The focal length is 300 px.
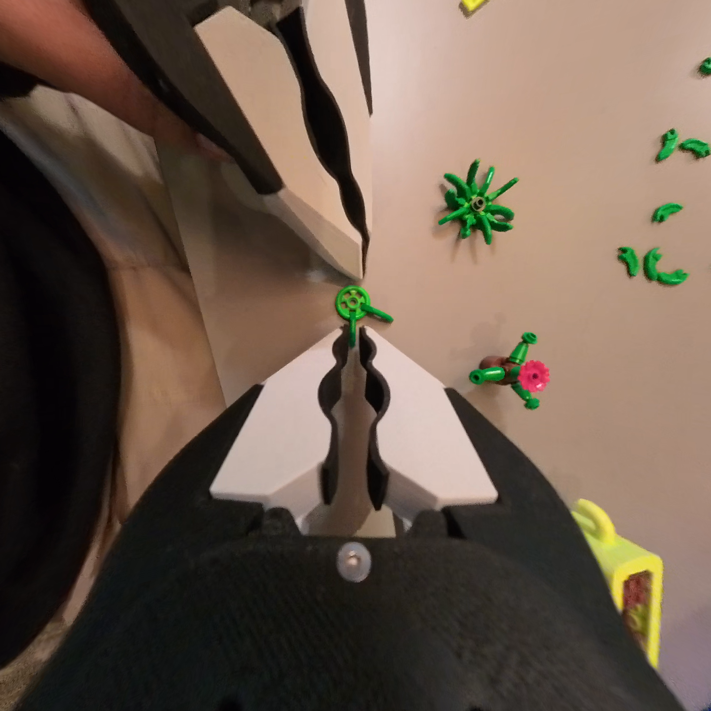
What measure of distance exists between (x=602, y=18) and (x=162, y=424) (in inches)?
14.06

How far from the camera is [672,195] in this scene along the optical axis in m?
0.181

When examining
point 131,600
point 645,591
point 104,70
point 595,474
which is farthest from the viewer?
point 595,474

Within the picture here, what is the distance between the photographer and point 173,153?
0.153 metres

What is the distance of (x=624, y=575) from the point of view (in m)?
0.137

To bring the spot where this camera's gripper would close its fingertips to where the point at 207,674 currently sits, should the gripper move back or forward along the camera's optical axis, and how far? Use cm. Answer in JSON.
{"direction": "back", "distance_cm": 11.4}

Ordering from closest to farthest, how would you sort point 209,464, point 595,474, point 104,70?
point 209,464 < point 104,70 < point 595,474

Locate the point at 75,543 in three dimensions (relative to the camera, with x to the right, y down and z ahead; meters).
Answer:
(-0.152, 0.102, 0.161)

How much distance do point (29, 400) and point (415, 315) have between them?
183 millimetres

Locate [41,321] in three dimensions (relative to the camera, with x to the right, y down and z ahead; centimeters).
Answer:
(-14.6, -1.6, 13.8)

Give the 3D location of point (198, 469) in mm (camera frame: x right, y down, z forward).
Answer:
(-36, 26, 69)

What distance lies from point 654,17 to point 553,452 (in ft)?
0.860

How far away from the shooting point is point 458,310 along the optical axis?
0.172 metres

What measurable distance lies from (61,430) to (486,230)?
0.780ft

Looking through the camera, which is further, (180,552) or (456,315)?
(456,315)

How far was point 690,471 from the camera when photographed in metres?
0.190

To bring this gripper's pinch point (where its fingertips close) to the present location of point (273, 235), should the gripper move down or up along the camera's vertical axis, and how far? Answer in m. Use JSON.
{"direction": "up", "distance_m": 0.050}

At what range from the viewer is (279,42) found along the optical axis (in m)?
0.089

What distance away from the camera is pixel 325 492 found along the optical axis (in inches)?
2.91

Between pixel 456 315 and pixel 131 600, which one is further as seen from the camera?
pixel 456 315

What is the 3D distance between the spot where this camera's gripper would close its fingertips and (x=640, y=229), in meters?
0.185

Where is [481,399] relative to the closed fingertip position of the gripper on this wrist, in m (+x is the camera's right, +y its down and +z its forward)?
(0.074, 0.040, 0.023)

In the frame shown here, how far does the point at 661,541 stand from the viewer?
0.623 feet

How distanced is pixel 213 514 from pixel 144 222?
0.664 feet

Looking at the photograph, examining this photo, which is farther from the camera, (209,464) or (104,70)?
(104,70)

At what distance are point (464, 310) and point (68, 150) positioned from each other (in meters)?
0.250

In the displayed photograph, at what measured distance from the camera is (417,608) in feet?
0.146
